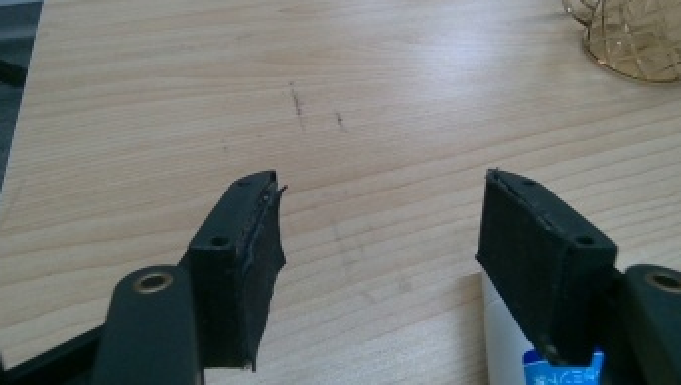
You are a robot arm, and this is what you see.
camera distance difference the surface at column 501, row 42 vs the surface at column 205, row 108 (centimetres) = 4.9
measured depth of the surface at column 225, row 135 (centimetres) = 22.9
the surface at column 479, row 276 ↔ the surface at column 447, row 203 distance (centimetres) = 3.9
